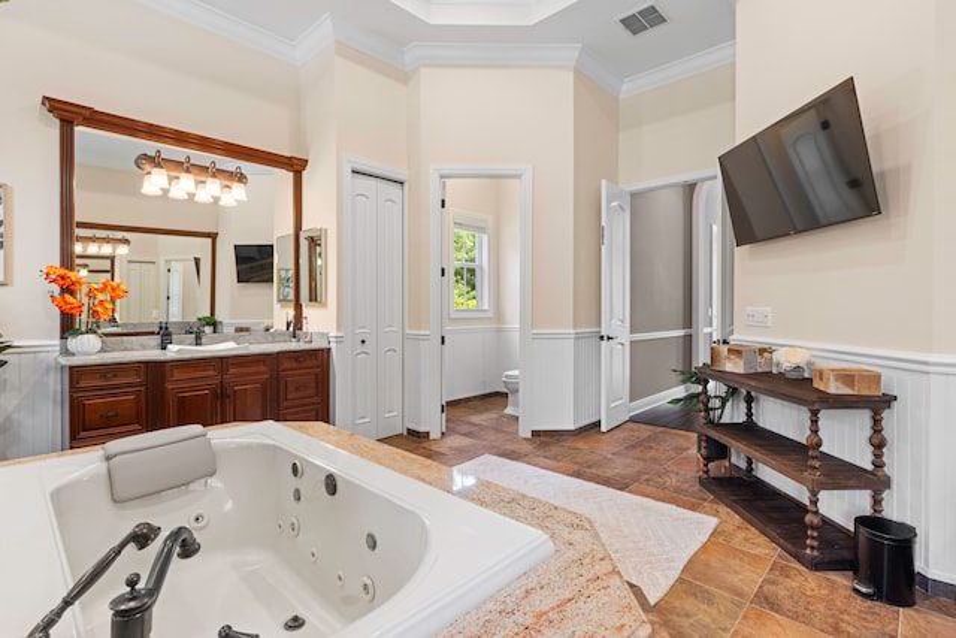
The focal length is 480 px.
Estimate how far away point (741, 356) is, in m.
2.588
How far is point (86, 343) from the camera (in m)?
2.760
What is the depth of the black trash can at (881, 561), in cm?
178.4
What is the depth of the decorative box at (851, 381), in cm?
199.6
